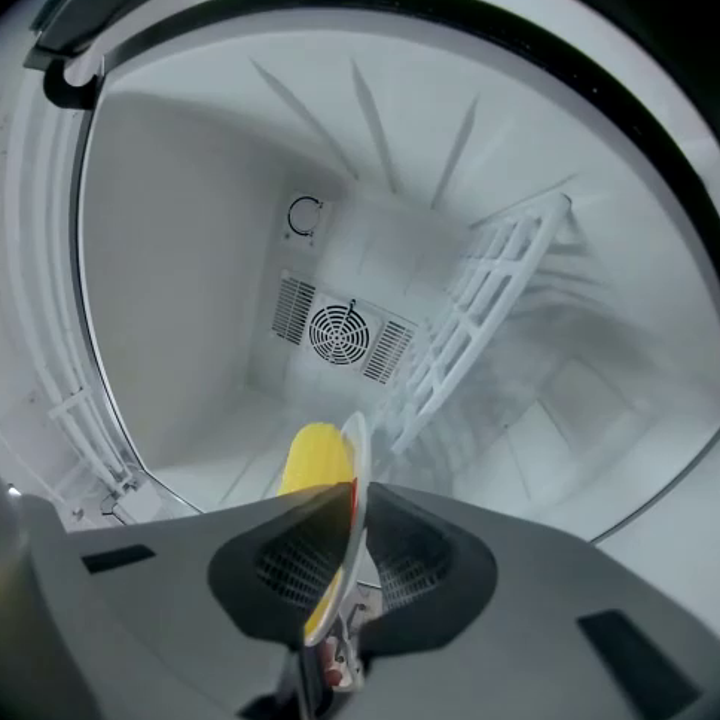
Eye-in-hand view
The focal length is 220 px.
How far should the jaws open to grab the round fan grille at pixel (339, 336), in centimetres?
Approx. 8.4 cm.
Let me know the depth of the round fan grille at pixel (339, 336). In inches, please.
Approx. 11.4 in.
